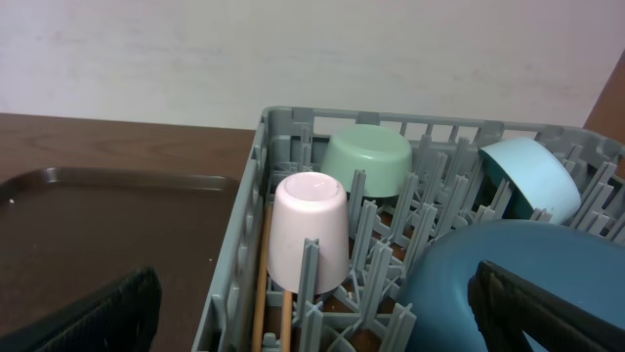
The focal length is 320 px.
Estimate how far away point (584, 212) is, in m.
0.403
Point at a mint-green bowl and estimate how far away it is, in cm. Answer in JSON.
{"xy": [367, 148], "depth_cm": 36.1}
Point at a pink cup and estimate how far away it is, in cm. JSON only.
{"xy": [311, 196], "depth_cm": 24.9}
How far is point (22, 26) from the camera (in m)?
0.529
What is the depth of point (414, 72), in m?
0.572
